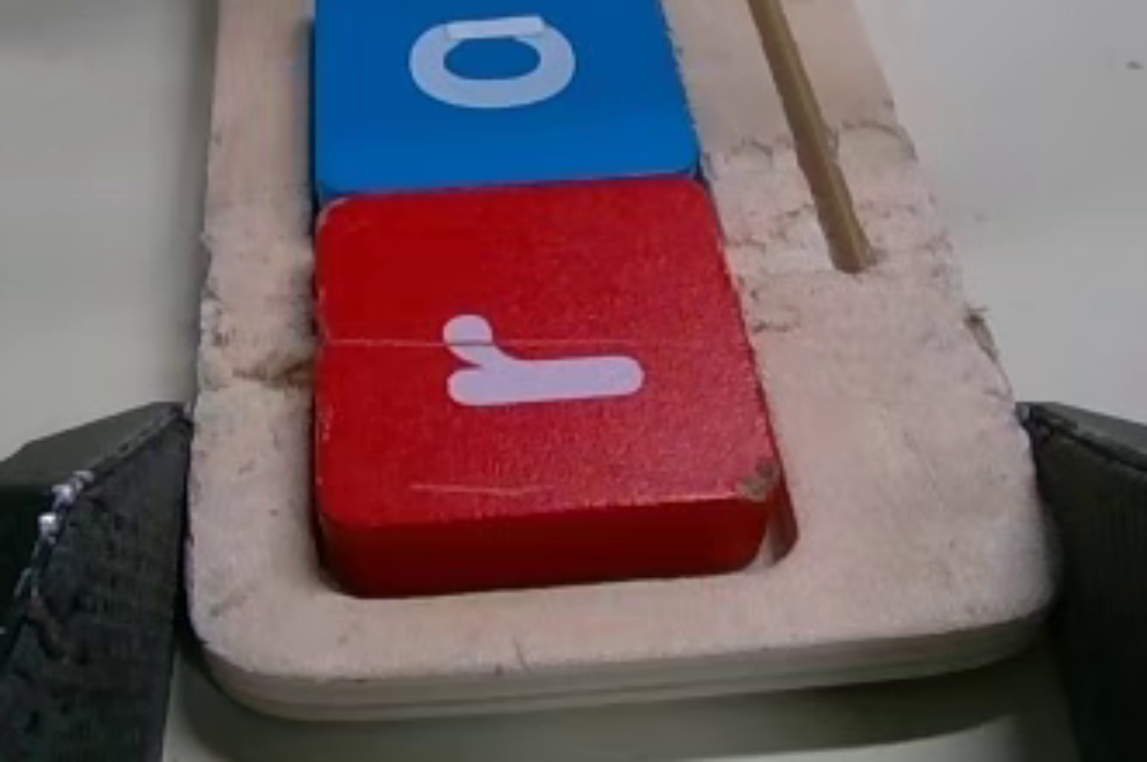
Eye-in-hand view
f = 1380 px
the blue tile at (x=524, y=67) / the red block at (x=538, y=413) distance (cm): 4
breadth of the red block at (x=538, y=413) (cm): 3
